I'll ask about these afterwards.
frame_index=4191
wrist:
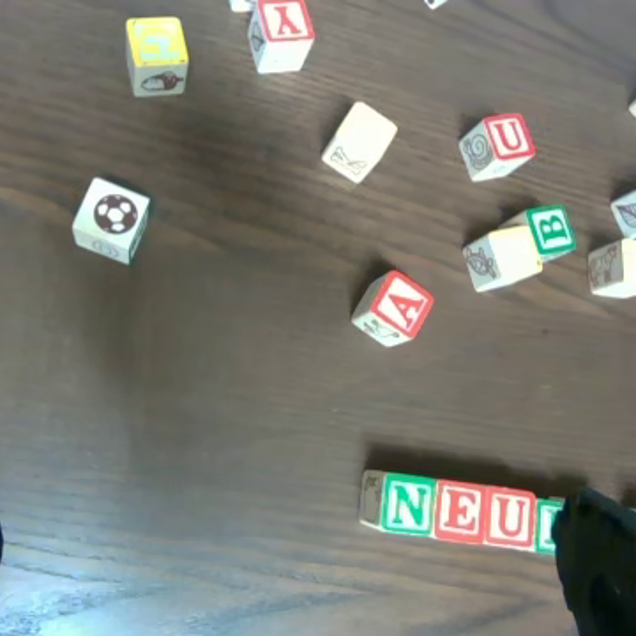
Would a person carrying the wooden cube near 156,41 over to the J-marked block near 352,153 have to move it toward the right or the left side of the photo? Right.
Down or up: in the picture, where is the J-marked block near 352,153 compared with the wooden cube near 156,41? Down.
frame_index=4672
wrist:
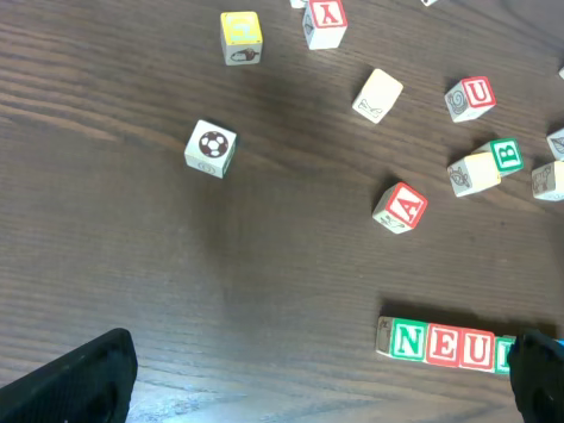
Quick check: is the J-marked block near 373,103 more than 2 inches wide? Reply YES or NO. NO.
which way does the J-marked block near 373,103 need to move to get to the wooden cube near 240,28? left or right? Left.
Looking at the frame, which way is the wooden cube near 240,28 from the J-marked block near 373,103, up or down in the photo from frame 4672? Up.
